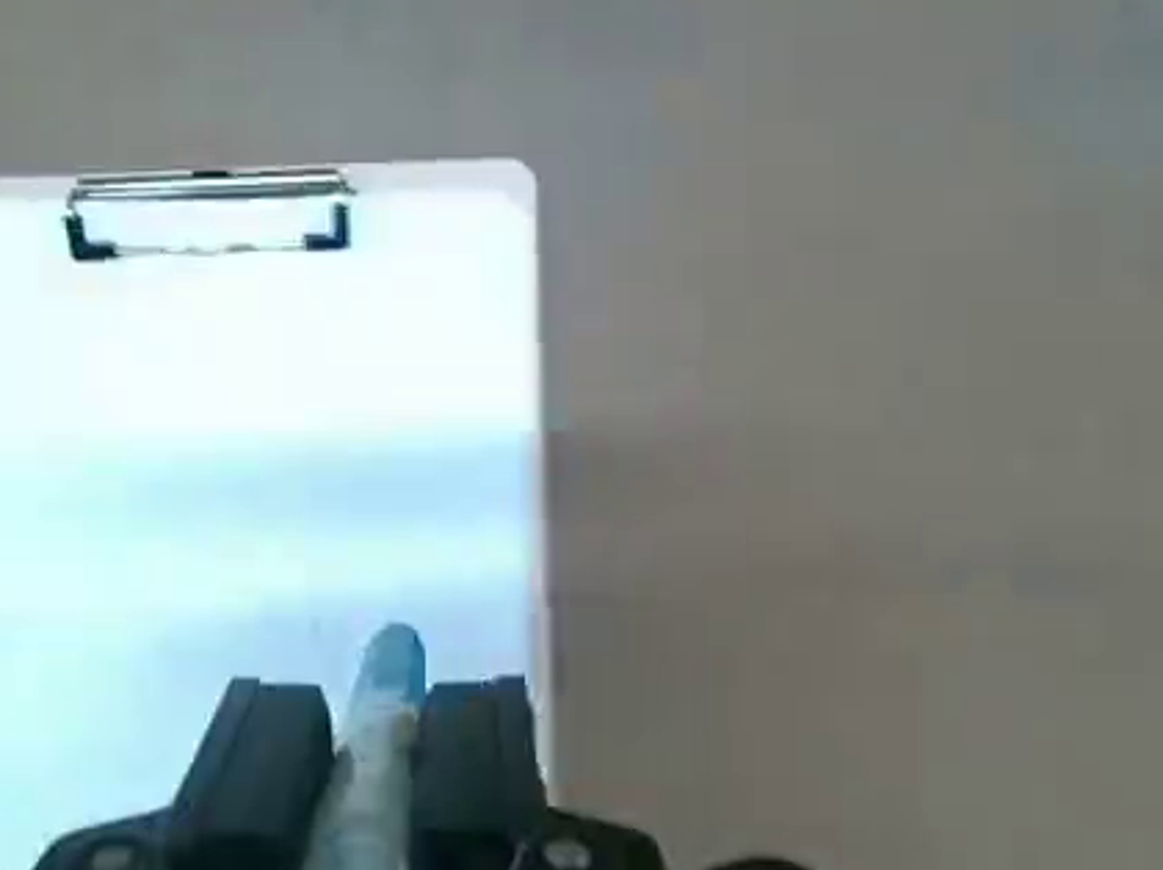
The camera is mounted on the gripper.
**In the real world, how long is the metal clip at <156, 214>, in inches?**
3.8 in

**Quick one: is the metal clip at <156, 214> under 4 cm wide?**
Yes

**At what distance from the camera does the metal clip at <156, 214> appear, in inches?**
14.3 in

